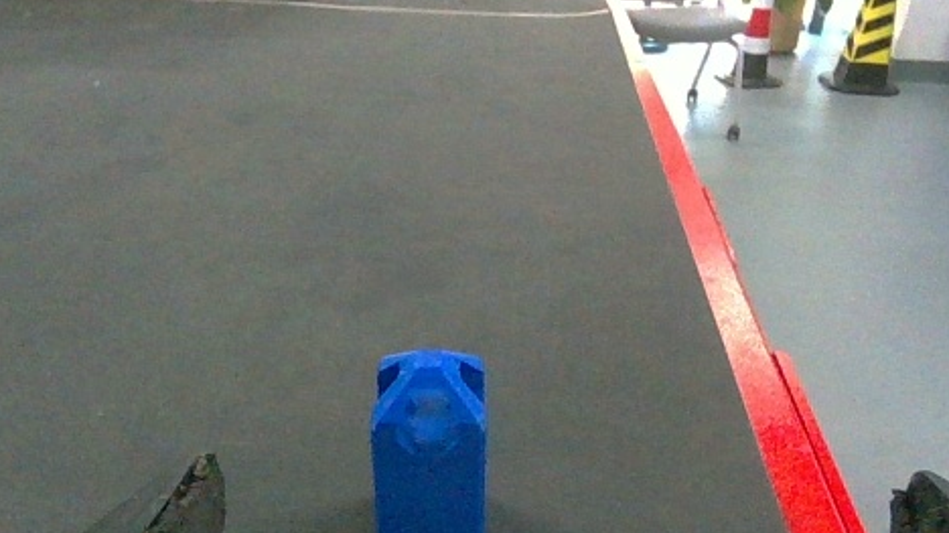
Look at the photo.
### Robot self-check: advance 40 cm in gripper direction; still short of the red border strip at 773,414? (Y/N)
N

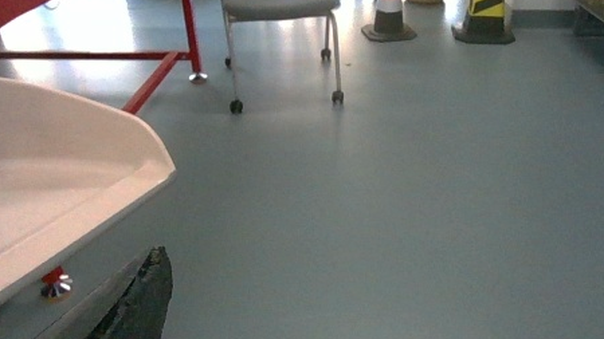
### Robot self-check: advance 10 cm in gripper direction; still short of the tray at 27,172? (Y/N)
Y

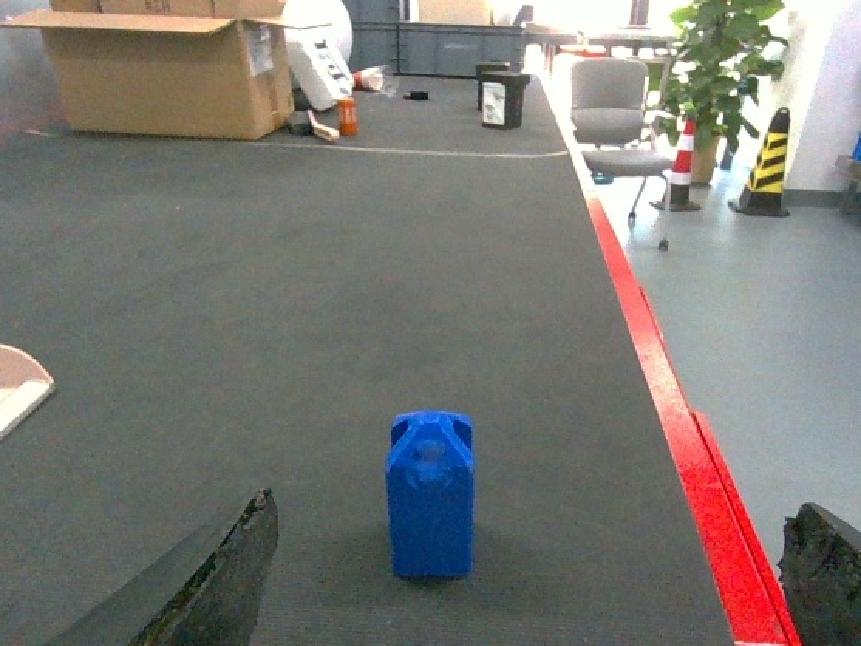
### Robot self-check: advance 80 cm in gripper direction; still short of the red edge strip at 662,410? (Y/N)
N

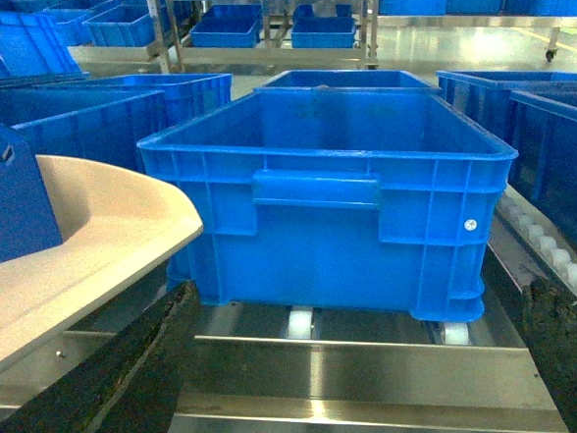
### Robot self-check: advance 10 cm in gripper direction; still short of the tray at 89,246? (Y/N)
Y

